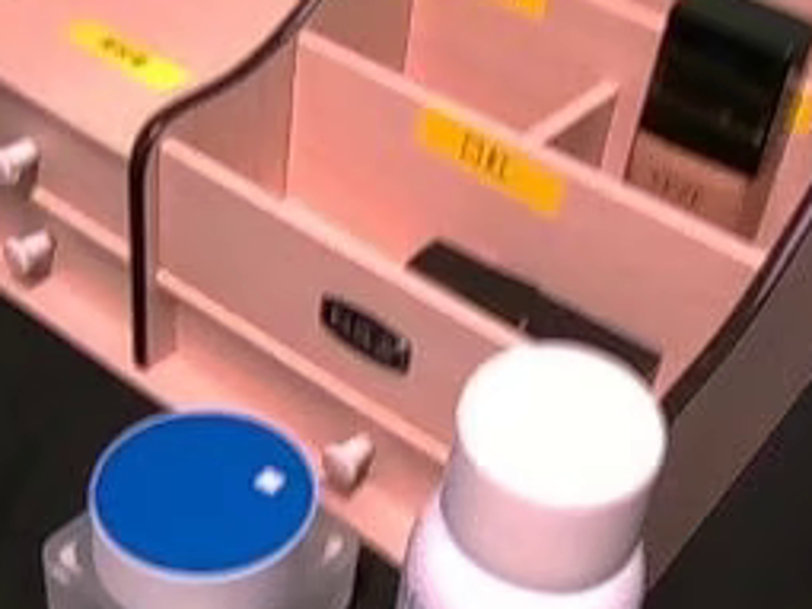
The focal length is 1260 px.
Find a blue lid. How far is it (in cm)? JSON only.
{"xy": [205, 492], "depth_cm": 29.9}
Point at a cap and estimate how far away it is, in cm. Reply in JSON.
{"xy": [558, 451], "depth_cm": 20.2}
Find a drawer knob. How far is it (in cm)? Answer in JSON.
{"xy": [14, 164], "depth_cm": 38.5}
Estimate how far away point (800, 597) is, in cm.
36.8
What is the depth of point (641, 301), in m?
0.35
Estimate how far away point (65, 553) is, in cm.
30.7
